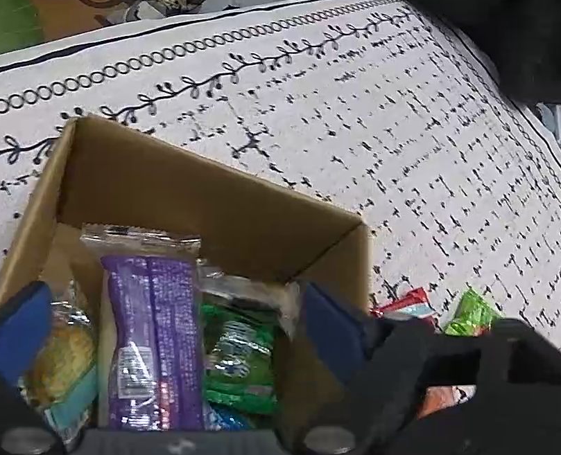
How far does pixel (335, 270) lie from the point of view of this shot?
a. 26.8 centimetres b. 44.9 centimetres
a
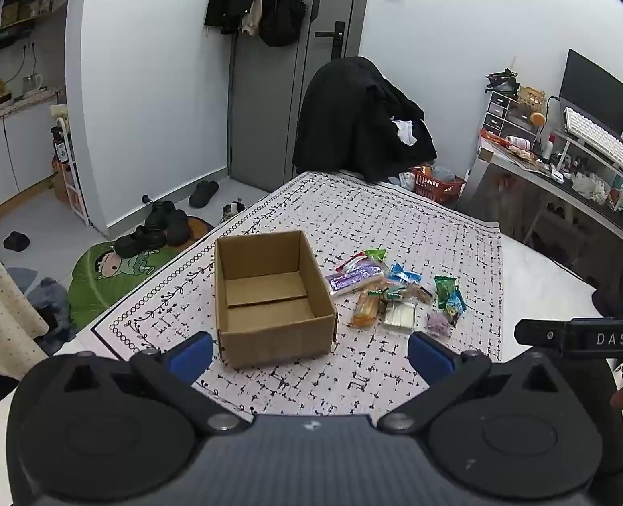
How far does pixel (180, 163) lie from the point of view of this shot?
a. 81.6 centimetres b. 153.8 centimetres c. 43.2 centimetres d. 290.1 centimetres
b
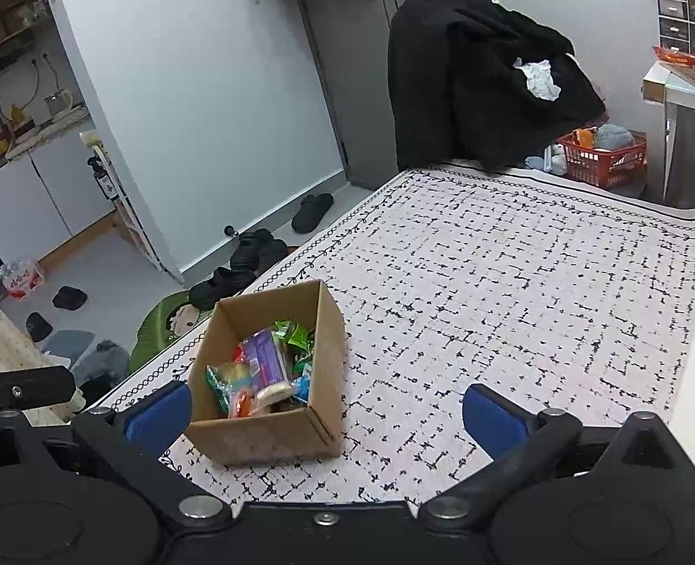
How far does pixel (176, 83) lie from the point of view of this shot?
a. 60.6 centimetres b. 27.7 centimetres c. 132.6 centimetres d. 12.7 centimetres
c
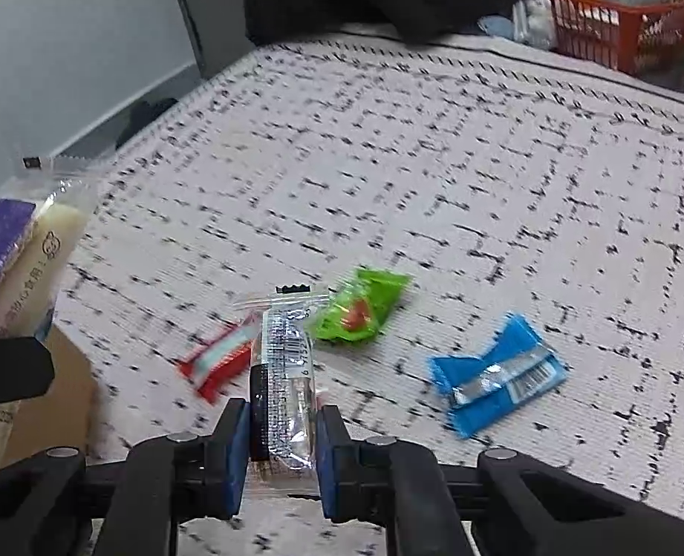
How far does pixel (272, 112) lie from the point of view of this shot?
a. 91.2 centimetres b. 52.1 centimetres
b
